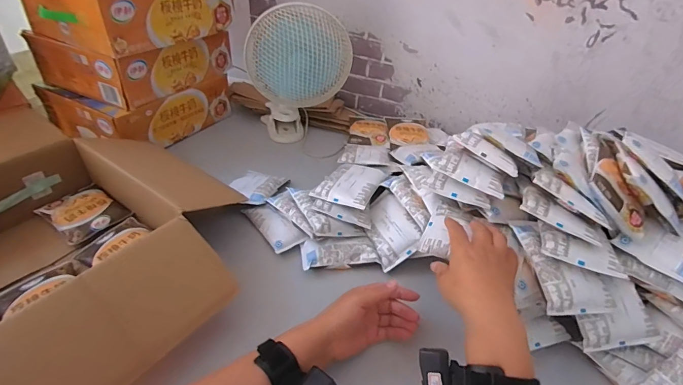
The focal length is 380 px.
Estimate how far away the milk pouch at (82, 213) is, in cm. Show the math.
Edges: (33, 211), (130, 214)
Actual size ≈ 16.7 cm
Size in the image = sqrt((130 - 33)^2 + (214 - 211)^2) = 97 px
Depth = focal length * actual size / size in the image = 380 * 16.7 / 97 = 65.4 cm
